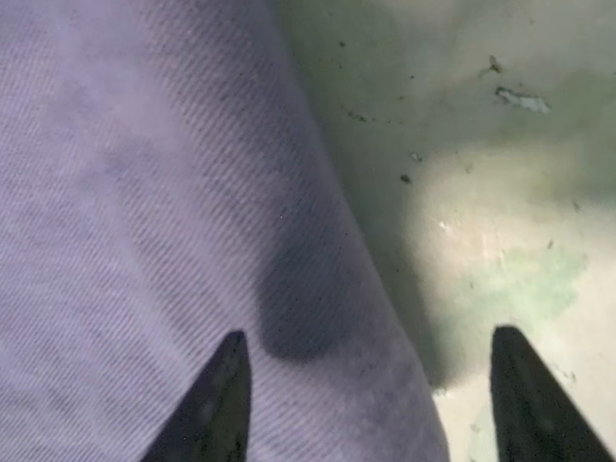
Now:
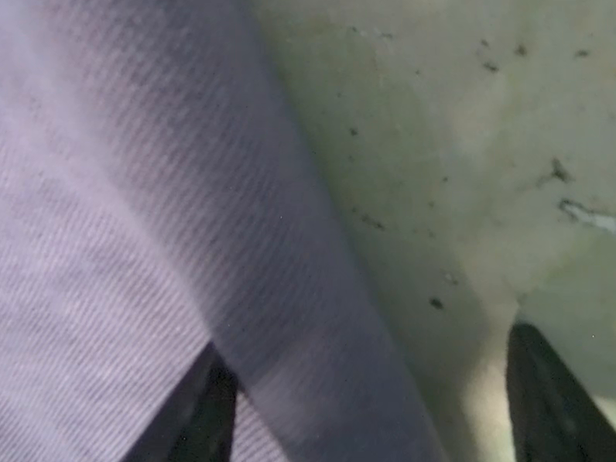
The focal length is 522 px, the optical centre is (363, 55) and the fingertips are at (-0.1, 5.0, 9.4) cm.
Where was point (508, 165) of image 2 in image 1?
[458, 63]
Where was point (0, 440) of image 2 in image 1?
[26, 327]
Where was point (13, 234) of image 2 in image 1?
[51, 137]
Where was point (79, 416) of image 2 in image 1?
[93, 303]
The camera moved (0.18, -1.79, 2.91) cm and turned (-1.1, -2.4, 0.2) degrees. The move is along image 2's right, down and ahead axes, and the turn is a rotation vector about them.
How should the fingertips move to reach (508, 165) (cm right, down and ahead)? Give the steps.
Match in image 1: (458, 63)
Lens distortion: small
With the camera's turn undone = (458, 63) rotated by (1.1, 2.4, -0.2) degrees = (481, 53)
Shift in y = 53 - 165 = -112 px
Pixels from centre = 53 - 55 = -2 px
Depth = (focal length * move down - pixels from centre * move ahead) / shift = (522 * (-1.79) - (-2) * 2.91) / (-112) = (-934.38 - (-5.82)) / (-112) = -928.56 / (-112) = 8.3 cm
Right of the camera = (x - centre x) * depth / focal length = (508 - 363) * 8.3 / 522 = 2.3 cm
Down from the camera = (y - centre y) * depth / focal length = (165 - 55) * 8.3 / 522 = 1.7 cm
From the fingertips = (right, down, depth) - fingertips = (2.3, 1.7, 8.3) - (-0.1, 5.0, 9.4) = (2.4, -3.3, -1.1) cm
Would closing now pinch that exact spot? no
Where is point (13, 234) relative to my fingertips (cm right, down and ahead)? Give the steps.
Match in image 1: (51, 137)
Lens distortion: small
With the camera's turn undone = (51, 137) rotated by (1.1, 2.4, -0.2) degrees = (81, 126)
Shift in y = 126 - 234 = -108 px
Pixels from centre = 126 - 55 = 71 px
Depth = (focal length * move down - pixels from centre * move ahead) / shift = (522 * (-1.79) - 71 * 2.91) / (-108) = (-934.38 - 206.61) / (-108) = -1140.99 / (-108) = 10.6 cm
Right of the camera ≈ -7.1 cm
Down from the camera ≈ 3.4 cm
From the fingertips = (right, down, depth) - fingertips = (-7.1, 3.4, 10.6) - (-0.1, 5.0, 9.4) = (-7.0, -1.6, 1.2) cm
Would closing now pinch that exact spot? no
